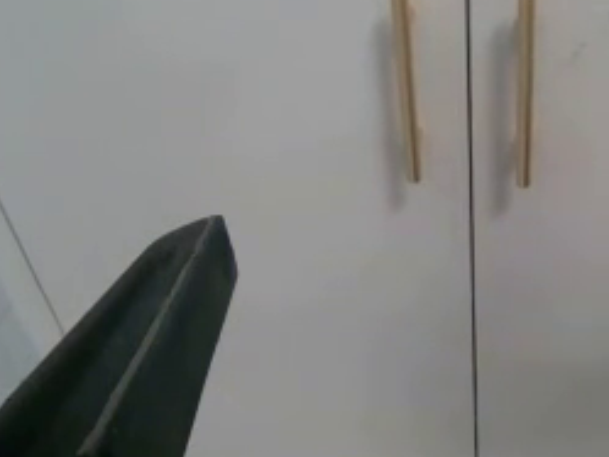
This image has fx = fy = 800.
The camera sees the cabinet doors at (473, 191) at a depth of 0.603 m.
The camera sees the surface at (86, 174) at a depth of 0.679 m.
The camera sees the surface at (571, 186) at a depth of 0.578 m.
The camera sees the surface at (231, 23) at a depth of 0.564 m.
